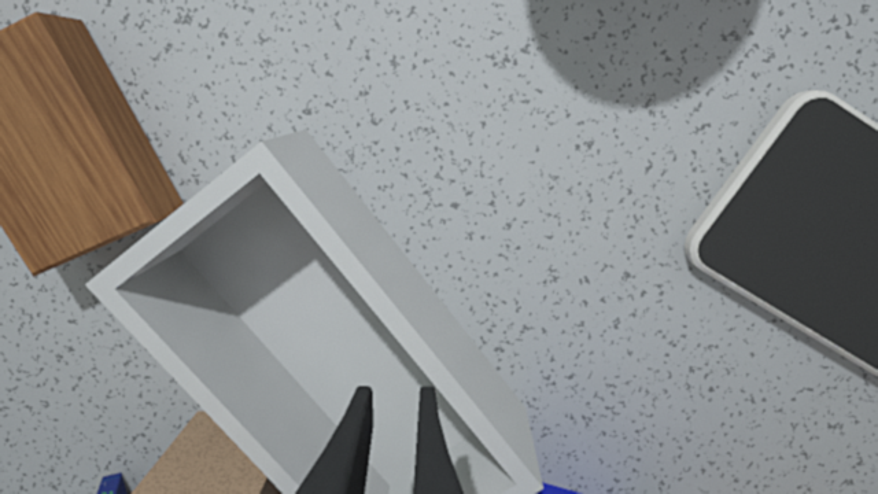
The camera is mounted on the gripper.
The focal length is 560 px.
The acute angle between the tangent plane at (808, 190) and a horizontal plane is 0 degrees.
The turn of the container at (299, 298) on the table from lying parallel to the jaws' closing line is 53 degrees.
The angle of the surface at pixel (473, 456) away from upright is 0 degrees.
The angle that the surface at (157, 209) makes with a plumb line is 1 degree.
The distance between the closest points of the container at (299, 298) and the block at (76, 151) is 0.4 centimetres.
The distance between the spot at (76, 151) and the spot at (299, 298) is 8.7 centimetres.
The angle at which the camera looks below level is 74 degrees.
